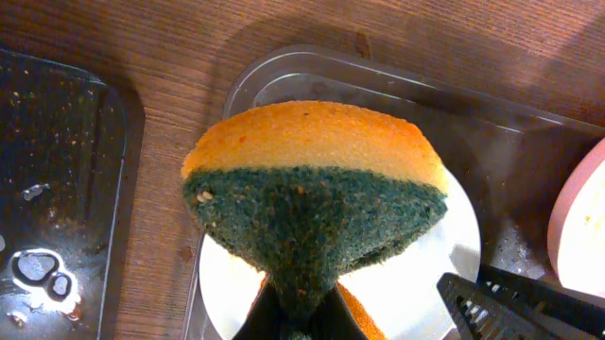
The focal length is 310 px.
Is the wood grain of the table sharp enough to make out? Yes, it's clearly visible
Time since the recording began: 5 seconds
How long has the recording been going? 5 seconds
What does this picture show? A soft orange and dark green item is held by a dark gripper above a white round plate on a grey tray, with a dark tray to the left and a wooden table underneath.
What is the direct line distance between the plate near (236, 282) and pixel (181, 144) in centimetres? About 10.5cm
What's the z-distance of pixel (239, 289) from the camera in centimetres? About 22.2cm
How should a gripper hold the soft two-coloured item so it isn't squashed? Gently, with light pressure
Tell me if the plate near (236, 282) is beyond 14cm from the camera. Yes
